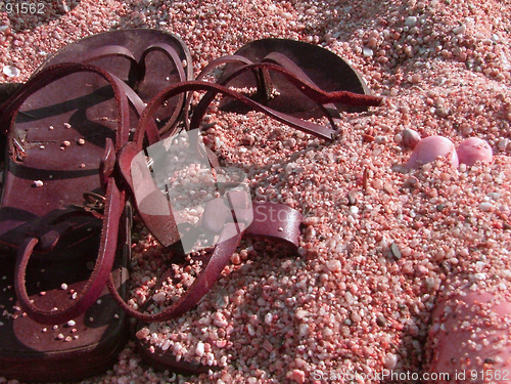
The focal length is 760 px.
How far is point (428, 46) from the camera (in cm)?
62.6
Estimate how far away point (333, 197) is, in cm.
49.3
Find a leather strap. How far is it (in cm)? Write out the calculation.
Pixel: (220, 258)
Edges: (136, 317), (295, 211)
Size in pixels = √((295 − 136)² + (317 − 211)²) = 191 px
True size ≈ 11.9 cm
Distance = focal length × true size ÷ size in pixels = 760 × 11.9 ÷ 191 = 47.4 cm
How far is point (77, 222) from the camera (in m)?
0.51
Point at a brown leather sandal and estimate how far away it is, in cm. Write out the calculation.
Pixel: (161, 204)
Edges: (137, 342), (281, 66)
Size in pixels = √((281 − 137)² + (342 − 66)²) = 311 px
True size ≈ 19.7 cm
Distance = focal length × true size ÷ size in pixels = 760 × 19.7 ÷ 311 = 48.1 cm
